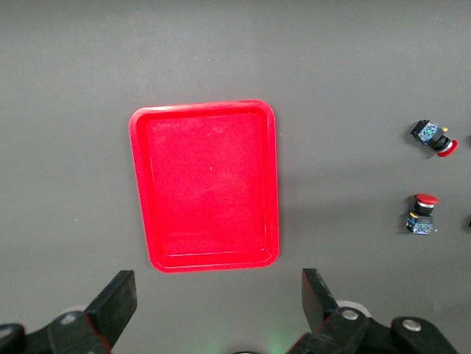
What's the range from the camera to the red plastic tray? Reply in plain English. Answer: The scene depth at the red plastic tray is 0.565 meters.
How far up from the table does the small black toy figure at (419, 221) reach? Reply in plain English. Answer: In this pose, the height of the small black toy figure at (419, 221) is 0.028 meters.
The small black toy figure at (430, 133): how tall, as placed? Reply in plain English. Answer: As it sits, the small black toy figure at (430, 133) is 0.031 meters tall.
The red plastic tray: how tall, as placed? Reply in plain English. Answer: The red plastic tray rises 0.027 meters from the table.
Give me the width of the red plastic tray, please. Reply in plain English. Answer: The breadth of the red plastic tray is about 0.266 meters.
